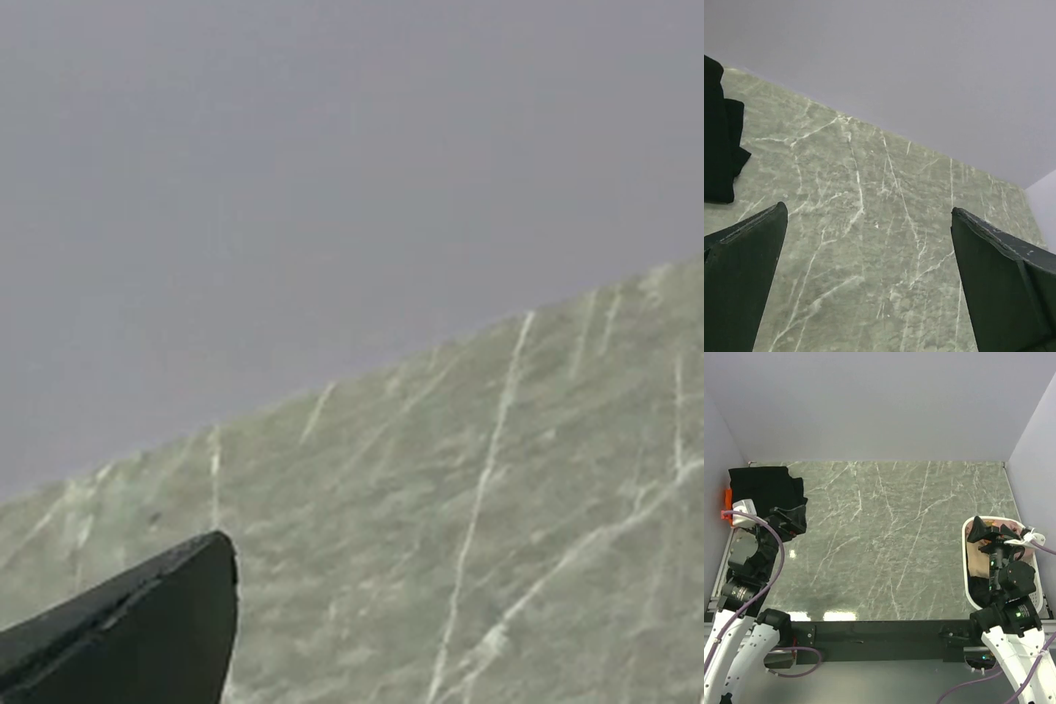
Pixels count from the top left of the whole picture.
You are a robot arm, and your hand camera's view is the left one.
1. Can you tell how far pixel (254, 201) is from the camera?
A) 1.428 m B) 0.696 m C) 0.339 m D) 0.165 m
B
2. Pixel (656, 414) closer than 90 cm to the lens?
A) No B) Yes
B
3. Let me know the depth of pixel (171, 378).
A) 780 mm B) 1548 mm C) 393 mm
A
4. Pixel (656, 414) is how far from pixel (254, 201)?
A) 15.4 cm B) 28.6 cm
B
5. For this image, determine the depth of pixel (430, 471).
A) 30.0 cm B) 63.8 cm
B
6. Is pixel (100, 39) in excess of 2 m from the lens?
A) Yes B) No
B
